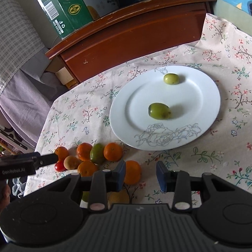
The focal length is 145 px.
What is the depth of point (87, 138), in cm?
28.2
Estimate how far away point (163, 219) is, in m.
0.049
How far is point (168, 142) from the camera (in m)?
0.197
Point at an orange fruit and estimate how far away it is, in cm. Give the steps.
Location: (133, 172)
Edges: (131, 185), (134, 160)
Size in pixels = √((134 - 131)² + (185 - 160)²) = 25 px
Physical size ≈ 3.3 cm
Distance = focal length · physical size / size in pixels = 145 · 3.3 / 25 = 19.1 cm
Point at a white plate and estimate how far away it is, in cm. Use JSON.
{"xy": [199, 116], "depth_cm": 20.5}
